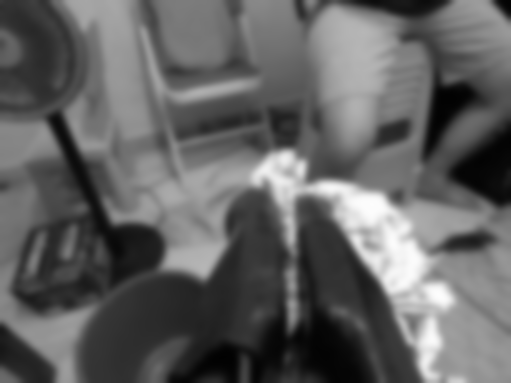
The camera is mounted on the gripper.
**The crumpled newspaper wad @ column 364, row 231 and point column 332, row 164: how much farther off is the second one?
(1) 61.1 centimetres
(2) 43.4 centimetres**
(1)

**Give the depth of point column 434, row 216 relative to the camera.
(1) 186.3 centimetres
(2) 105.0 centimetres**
(2)

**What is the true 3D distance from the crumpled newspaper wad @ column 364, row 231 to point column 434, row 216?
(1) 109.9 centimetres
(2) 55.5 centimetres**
(1)

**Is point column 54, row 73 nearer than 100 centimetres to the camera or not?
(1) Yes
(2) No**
(1)

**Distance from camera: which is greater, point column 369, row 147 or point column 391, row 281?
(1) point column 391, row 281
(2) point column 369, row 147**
(2)

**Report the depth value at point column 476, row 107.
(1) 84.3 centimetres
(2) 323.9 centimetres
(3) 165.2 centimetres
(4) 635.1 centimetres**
(1)

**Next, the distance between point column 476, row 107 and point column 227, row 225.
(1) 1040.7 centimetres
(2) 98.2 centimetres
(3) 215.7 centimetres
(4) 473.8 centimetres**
(2)

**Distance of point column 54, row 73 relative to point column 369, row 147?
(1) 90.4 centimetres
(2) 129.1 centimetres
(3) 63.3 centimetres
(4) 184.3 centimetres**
(3)

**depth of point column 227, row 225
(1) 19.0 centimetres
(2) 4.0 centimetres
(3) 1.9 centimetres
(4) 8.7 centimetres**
(4)

